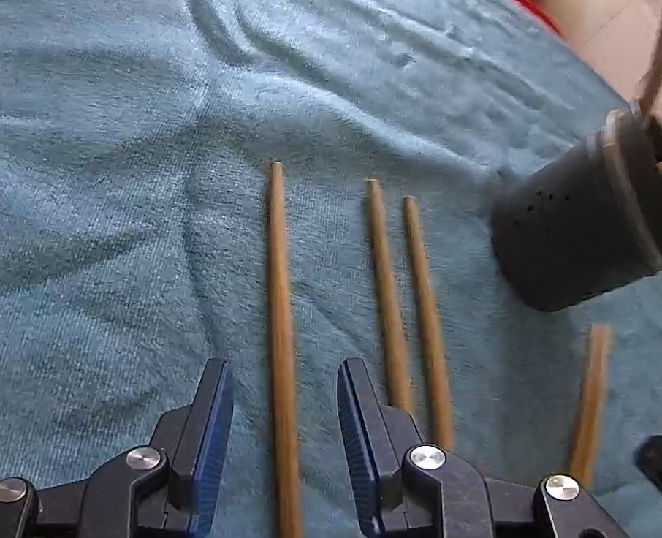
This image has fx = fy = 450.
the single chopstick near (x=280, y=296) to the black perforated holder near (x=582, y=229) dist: 0.138 m
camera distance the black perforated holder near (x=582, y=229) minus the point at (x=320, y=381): 0.027 m
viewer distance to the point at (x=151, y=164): 0.153 m
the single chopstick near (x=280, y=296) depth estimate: 0.155 m
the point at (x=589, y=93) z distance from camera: 0.430 m
